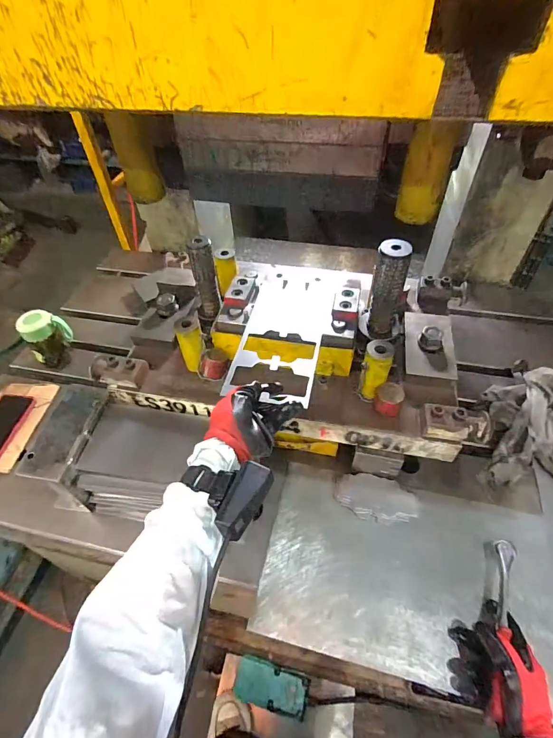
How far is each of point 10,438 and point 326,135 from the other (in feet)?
2.466

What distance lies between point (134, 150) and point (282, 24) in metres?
0.298

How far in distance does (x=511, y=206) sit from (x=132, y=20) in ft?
3.002

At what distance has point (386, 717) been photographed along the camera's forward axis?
1.074m

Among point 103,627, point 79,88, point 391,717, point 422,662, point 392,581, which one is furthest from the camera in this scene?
point 391,717

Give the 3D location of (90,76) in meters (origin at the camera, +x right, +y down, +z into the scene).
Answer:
(-0.089, -0.140, 0.182)

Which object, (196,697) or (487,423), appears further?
(196,697)

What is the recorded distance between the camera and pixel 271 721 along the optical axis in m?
1.065

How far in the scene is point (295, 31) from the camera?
15.2 cm

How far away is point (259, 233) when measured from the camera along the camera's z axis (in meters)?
2.055

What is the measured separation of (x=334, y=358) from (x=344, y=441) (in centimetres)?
13.6

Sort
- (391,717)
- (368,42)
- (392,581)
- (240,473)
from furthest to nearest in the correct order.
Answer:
(391,717), (392,581), (240,473), (368,42)

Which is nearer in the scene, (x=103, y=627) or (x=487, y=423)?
(x=103, y=627)

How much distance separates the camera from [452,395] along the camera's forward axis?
1.985 ft

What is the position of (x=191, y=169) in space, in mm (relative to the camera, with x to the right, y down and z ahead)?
(-98, -230, 440)

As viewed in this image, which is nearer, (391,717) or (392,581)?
(392,581)

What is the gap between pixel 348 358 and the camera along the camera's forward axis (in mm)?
614

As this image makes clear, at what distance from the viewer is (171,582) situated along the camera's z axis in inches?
12.48

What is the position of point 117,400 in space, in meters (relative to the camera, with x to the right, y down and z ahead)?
(-0.283, 0.055, 0.678)

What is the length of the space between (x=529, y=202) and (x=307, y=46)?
88.8 centimetres

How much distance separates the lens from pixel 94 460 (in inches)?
23.52

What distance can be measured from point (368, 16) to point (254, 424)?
15.30 inches

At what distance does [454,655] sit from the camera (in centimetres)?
49.9
